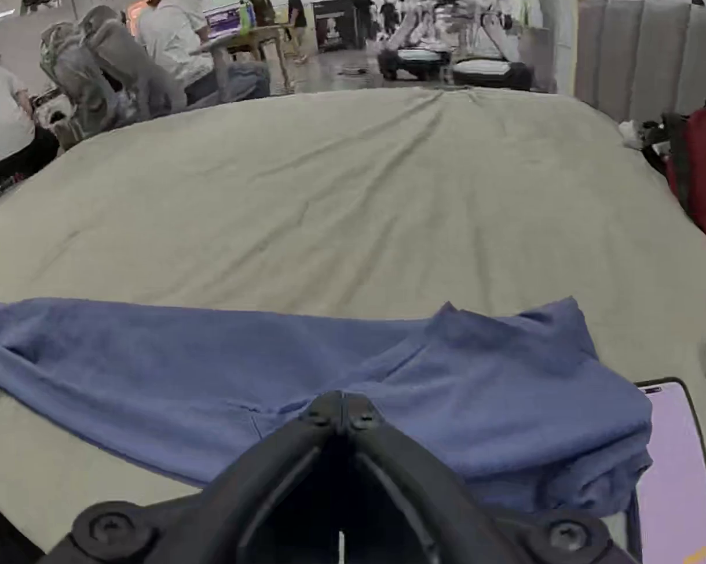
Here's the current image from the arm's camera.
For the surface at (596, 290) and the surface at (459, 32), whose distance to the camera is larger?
the surface at (459, 32)
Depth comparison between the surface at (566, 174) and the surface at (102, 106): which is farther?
Probably the surface at (102, 106).
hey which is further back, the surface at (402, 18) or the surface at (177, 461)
Probably the surface at (402, 18).
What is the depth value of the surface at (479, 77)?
The depth is 2.27 m.
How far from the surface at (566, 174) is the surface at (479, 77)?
Around 2.52 m.
